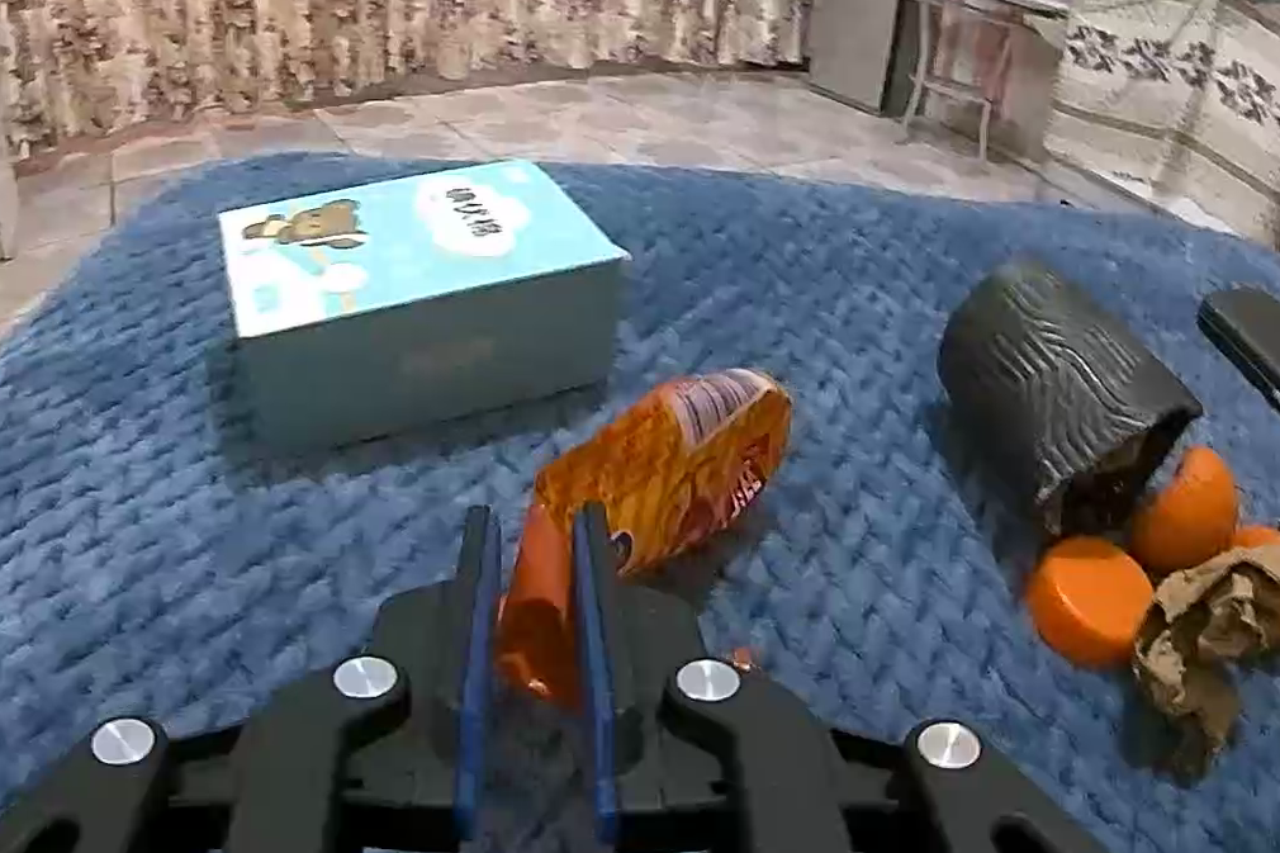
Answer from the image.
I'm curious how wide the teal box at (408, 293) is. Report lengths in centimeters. 10.9
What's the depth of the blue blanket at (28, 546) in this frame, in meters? 0.171
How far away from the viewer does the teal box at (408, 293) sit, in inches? 8.0
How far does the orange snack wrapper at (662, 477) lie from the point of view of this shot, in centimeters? 14.4
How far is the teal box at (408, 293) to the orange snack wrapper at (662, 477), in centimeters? 9.1
